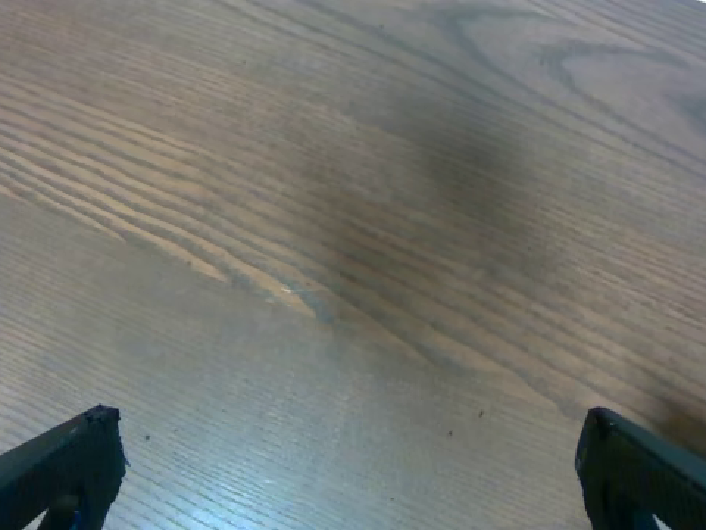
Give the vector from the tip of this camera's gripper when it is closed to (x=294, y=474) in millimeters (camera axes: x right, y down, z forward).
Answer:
(-31, 89, 182)

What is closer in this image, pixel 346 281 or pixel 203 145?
pixel 346 281

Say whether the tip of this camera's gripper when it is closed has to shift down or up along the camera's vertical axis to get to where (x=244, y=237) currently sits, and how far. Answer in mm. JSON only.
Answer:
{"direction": "up", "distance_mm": 52}

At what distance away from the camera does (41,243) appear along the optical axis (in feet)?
1.00

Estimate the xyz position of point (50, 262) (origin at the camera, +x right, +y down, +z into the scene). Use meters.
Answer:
(-0.196, -0.001, 0.303)

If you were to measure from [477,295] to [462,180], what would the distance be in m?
0.08

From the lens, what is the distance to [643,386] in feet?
0.99

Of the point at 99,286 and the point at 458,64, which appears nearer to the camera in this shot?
the point at 99,286

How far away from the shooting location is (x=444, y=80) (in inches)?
13.95

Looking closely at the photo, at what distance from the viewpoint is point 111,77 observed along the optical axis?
341mm

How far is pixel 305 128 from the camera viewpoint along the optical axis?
1.108ft

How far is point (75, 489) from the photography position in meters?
0.08

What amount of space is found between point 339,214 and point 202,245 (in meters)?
0.09

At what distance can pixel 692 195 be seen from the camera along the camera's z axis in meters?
0.34

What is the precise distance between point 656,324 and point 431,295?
14.8 centimetres

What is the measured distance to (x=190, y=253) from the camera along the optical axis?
1.015 ft

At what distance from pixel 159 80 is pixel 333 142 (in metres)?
0.14

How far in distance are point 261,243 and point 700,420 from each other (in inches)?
11.73

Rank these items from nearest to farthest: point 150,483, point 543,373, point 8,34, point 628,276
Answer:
point 150,483 → point 543,373 → point 628,276 → point 8,34

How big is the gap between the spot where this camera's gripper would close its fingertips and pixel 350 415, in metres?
0.20

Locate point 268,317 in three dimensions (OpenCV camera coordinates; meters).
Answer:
(-0.054, 0.033, 0.301)

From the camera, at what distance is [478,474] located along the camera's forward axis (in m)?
0.28

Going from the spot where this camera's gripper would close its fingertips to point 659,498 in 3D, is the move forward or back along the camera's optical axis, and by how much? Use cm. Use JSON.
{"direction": "back", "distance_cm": 2.8}

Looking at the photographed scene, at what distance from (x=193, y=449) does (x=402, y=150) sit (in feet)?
0.77

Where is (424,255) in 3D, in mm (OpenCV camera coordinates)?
(47, -6, 317)

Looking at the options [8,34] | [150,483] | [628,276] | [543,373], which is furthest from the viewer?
[8,34]

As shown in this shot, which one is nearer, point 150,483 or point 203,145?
point 150,483
